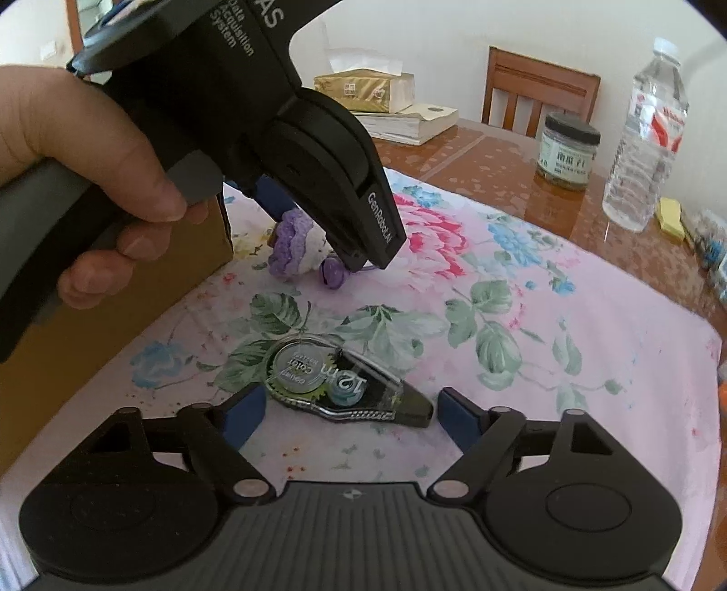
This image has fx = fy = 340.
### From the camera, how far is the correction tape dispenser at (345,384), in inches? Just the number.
6.2

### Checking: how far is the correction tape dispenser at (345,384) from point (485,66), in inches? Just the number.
48.5

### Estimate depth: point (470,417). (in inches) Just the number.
4.3

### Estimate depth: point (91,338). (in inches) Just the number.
6.4

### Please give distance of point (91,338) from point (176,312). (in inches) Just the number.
2.5

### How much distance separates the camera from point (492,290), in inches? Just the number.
8.2

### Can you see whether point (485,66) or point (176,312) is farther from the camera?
point (485,66)

